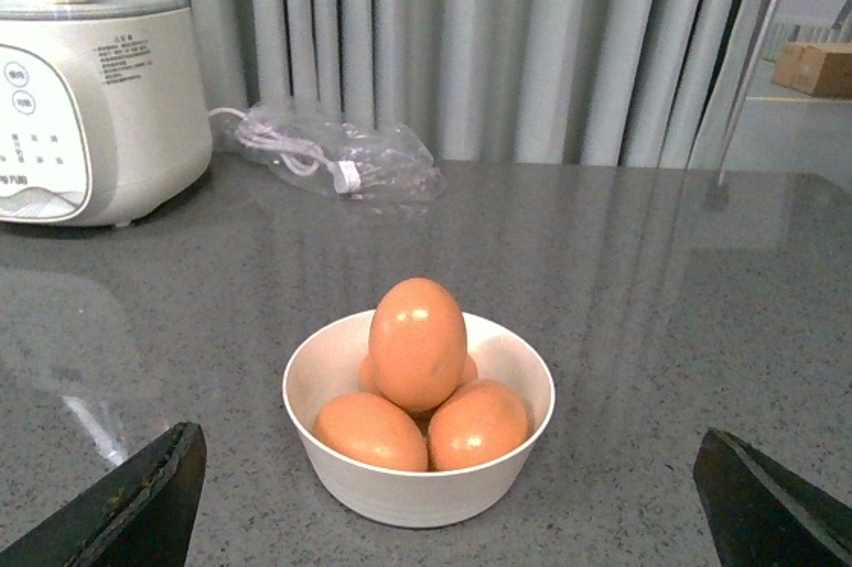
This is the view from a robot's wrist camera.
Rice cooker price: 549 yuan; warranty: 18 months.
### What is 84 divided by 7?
It's 12.

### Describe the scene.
A white bowl holding brown eggs sits on a shiny, speckled grey tabletop, with dark gripper fingers at the lower corners. Behind it are a white kitchen appliance and a cable in a clear plastic bag. Grey curtains hang at the back, with a cardboard box visible at the upper right.

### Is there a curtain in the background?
Yes, a grey one.

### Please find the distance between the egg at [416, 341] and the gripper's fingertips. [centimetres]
14.9 cm

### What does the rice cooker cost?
The rice cooker costs 549 yuan.

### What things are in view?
In view are a white bowl, brown eggs, a white appliance, a bagged cable, a grey table, curtains, a cardboard box and two dark gripper fingers.

